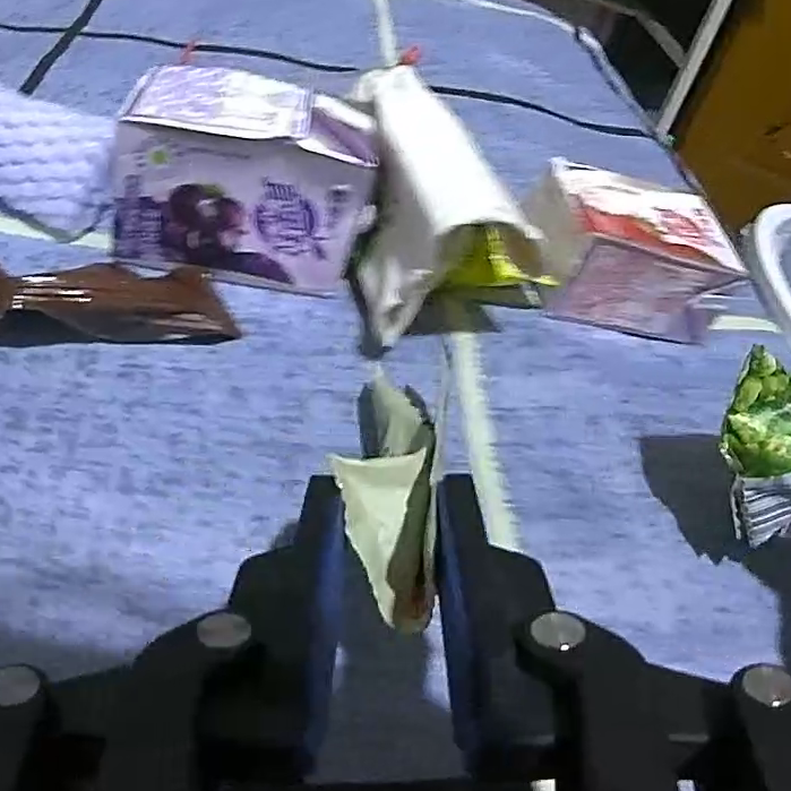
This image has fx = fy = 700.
Prompt: If this photo were rotated 360 degrees, which side would the brown wrapper be on, right or left?
Response: Left.

Prompt: In which direction, right or left, would the brown wrapper travel across the frame if it were brought toward the middle?
Response: Right.

